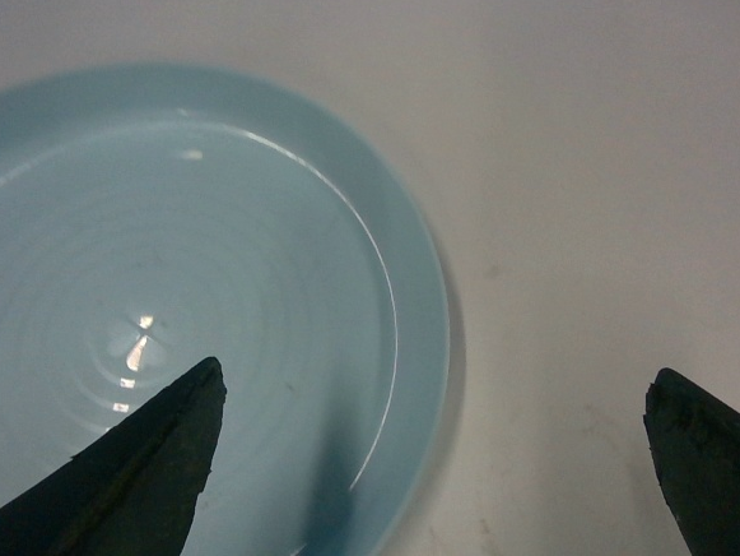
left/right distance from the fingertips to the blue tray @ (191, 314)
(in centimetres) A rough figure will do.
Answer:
7 cm to the left
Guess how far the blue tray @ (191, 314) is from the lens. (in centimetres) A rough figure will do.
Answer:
16 cm
